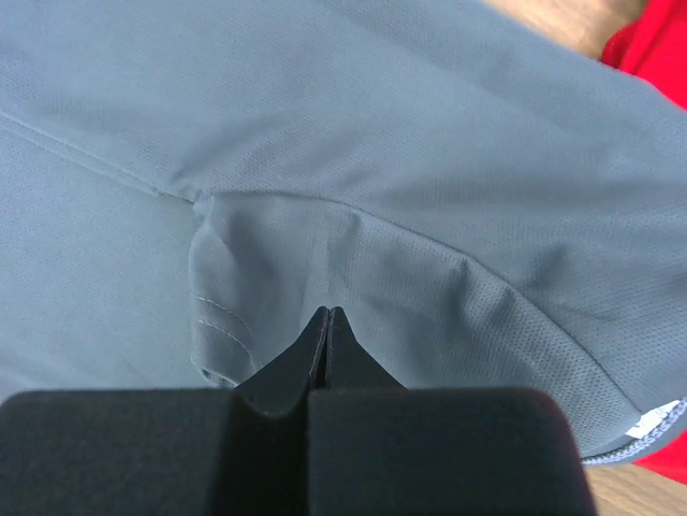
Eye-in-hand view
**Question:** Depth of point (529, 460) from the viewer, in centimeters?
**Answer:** approx. 3.0 centimeters

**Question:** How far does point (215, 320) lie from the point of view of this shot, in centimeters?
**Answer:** approx. 17.8 centimeters

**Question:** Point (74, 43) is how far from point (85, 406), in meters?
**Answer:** approx. 0.170 meters

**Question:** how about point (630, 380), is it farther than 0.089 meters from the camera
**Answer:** yes

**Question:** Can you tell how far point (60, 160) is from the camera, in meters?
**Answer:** approx. 0.167 meters

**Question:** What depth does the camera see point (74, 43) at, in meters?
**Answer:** approx. 0.153 meters

